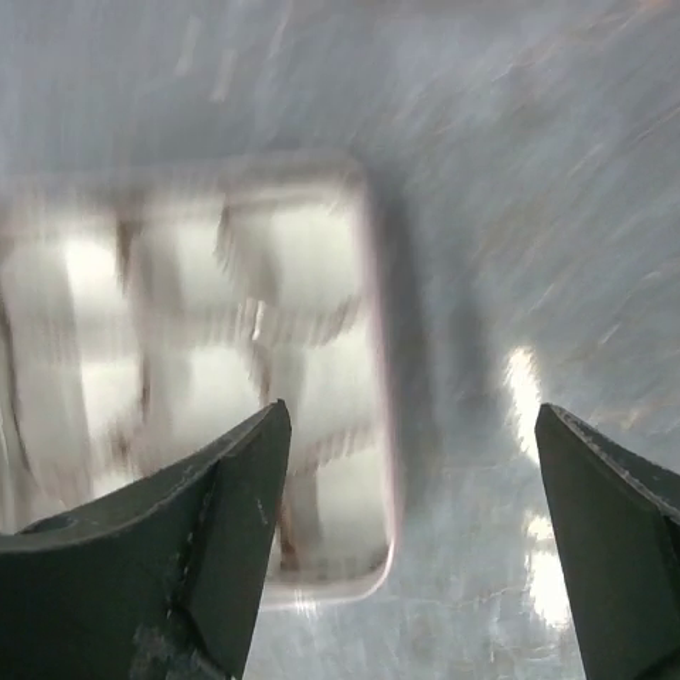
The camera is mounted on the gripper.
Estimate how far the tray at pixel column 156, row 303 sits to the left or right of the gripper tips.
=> Best guess: 14.0 cm to the left.
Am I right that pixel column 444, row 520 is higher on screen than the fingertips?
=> No.
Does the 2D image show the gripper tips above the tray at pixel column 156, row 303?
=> No.
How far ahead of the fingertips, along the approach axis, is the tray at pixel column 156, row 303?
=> Estimated 12.9 cm.
